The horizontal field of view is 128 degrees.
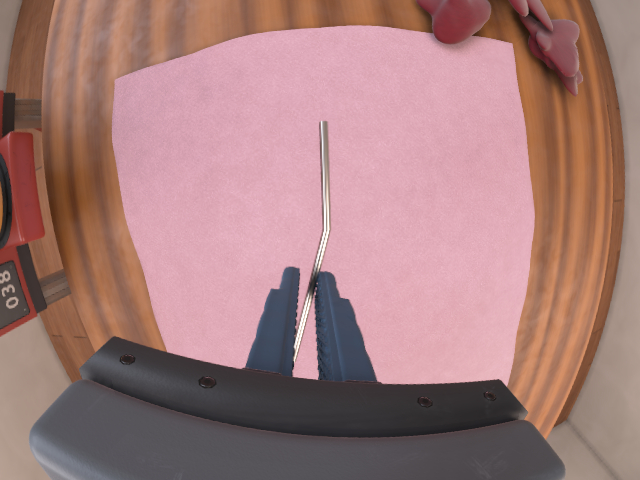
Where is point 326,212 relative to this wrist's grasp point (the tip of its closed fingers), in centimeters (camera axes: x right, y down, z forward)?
(1.4, -5.1, -1.6)

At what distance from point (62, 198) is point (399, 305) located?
576 mm

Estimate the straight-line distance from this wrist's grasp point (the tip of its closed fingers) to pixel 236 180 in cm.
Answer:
20.4

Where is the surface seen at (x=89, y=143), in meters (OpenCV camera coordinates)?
(-0.357, -0.150, 0.324)

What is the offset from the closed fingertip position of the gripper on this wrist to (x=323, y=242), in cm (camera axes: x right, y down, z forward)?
(1.2, -3.1, -1.2)

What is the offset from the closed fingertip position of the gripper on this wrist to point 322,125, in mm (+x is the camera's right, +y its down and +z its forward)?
(11, -108, -28)

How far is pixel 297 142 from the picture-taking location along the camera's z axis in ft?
1.122

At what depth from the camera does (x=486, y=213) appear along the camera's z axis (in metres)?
0.372

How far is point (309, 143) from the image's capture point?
34.3cm

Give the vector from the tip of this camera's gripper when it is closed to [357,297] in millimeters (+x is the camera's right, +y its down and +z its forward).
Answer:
(62, 48, 186)

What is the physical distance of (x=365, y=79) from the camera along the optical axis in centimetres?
32.6

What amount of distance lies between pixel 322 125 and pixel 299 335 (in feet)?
0.498

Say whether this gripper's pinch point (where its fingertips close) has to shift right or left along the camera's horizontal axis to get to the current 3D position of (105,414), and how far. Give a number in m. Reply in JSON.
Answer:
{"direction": "left", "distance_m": 0.036}

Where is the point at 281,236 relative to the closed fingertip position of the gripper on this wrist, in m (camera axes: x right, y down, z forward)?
(-0.041, -0.037, 0.162)

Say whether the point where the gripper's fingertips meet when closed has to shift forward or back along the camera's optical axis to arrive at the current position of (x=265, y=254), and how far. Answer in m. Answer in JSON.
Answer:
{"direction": "forward", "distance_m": 0.167}

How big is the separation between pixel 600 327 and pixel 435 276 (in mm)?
2323

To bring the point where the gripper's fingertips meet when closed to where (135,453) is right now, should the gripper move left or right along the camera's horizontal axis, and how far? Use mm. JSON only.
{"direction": "left", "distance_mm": 26}

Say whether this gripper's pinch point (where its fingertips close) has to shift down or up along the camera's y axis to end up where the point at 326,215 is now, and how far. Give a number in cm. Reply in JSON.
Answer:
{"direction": "up", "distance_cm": 4.9}

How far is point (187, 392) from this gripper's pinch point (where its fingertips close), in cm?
15.0

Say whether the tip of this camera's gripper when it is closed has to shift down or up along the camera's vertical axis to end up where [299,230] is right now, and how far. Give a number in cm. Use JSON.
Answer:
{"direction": "up", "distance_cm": 4.5}
